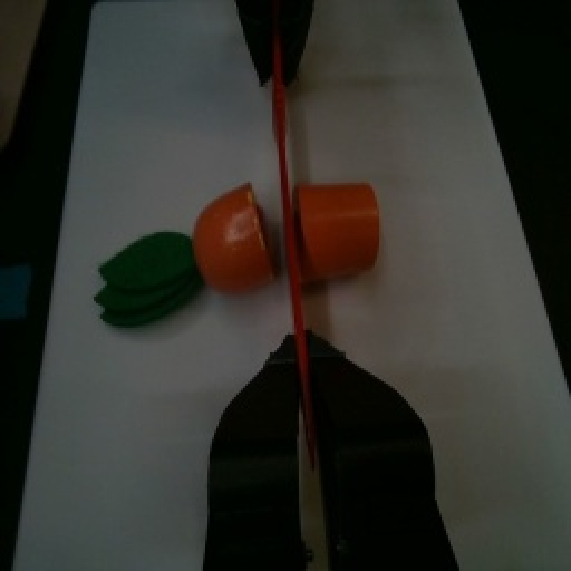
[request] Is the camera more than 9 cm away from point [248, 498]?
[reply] No
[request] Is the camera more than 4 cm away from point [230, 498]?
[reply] Yes
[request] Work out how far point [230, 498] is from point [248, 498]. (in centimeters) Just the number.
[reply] 0.4
